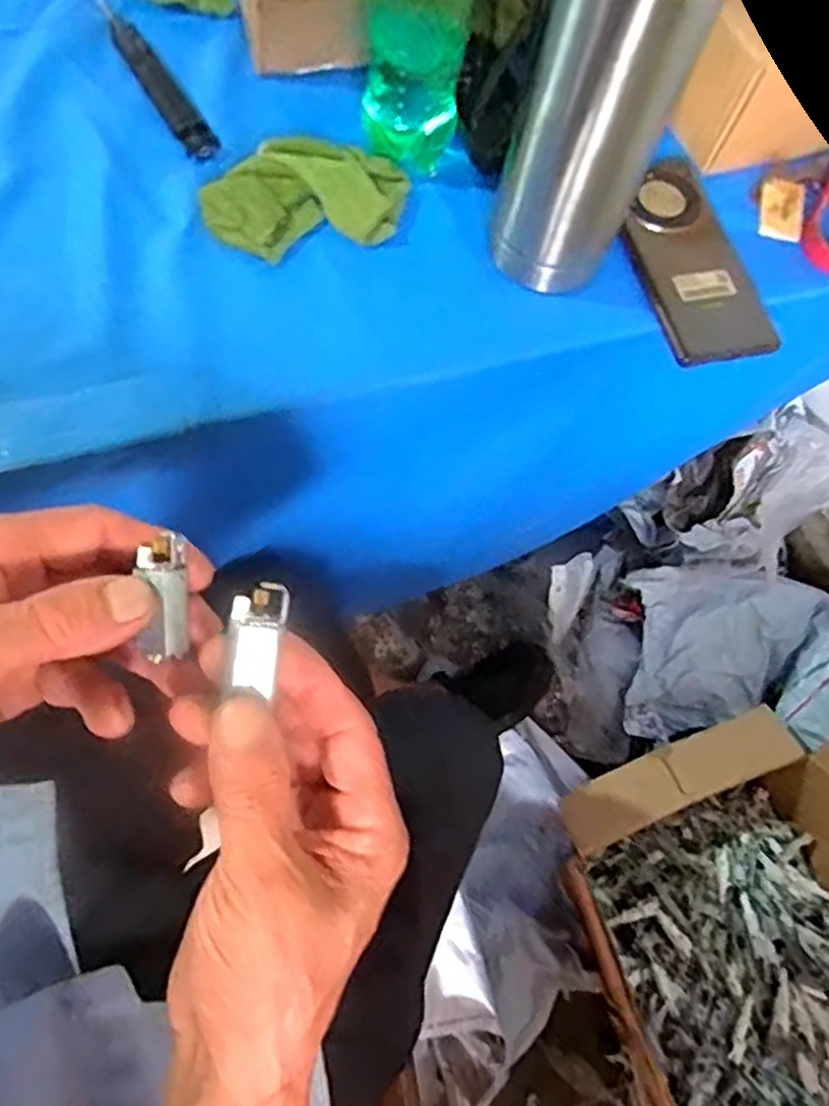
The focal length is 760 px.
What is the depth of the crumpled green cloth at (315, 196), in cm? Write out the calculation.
Edges: (201, 215), (407, 178)
Physical size parallel to the image plane ~ 13.5 cm
Size in pixels = sqrt((407 - 201)**2 + (215 - 178)**2) = 209 px
Distance = focal length * physical size / size in pixels = 760 * 13.5 / 209 = 49.1 cm
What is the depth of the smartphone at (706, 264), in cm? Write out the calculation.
Edges: (658, 161), (751, 357)
Physical size parallel to the image plane ~ 14.5 cm
Size in pixels = sqrt((751 - 658)**2 + (357 - 161)**2) = 217 px
Distance = focal length * physical size / size in pixels = 760 * 14.5 / 217 = 50.8 cm
